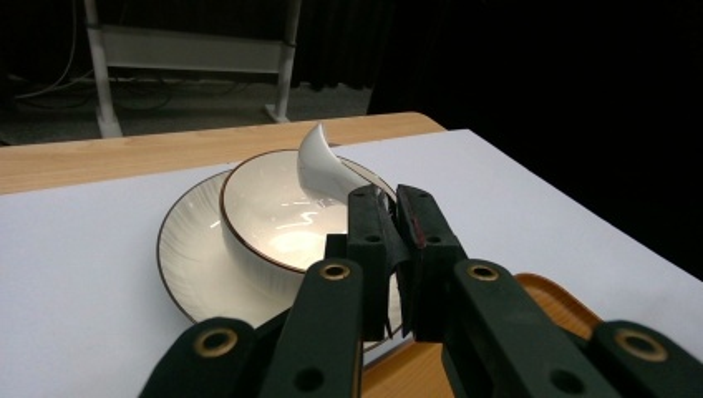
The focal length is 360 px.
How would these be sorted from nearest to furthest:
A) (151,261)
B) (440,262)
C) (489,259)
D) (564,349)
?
(564,349)
(440,262)
(151,261)
(489,259)

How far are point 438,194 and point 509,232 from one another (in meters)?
0.080

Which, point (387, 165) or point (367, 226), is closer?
point (367, 226)

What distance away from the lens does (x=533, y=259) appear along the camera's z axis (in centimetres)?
33.9

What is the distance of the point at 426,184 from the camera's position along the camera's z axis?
37.5 centimetres

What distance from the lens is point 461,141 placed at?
1.607ft

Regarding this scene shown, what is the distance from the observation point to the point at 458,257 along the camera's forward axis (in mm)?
75

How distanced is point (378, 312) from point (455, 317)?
1.5 centimetres

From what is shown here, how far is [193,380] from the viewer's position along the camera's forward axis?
4.8 centimetres

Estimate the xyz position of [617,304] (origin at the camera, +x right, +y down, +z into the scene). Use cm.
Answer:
(24.6, 9.7, 33.0)

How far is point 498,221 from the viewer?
14.50 inches

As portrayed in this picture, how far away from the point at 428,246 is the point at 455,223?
27.7cm

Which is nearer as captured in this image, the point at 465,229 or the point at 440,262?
the point at 440,262

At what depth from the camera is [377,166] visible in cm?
36.9

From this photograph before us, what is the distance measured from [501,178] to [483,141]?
0.091 m

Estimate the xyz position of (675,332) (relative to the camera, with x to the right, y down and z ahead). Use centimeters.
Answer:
(29.5, 12.1, 32.5)

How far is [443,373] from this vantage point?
0.706ft
